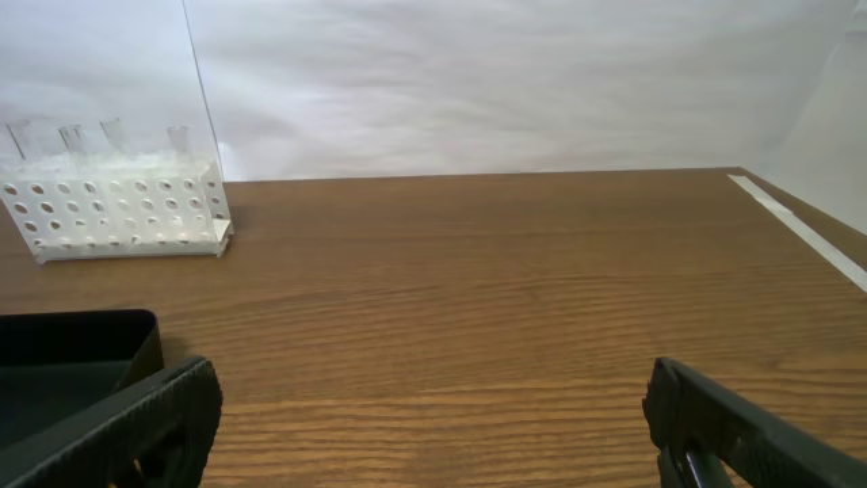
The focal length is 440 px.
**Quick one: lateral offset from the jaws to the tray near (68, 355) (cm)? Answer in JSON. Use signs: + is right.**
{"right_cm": -27.5}

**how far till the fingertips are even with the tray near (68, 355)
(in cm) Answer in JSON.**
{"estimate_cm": 13.7}

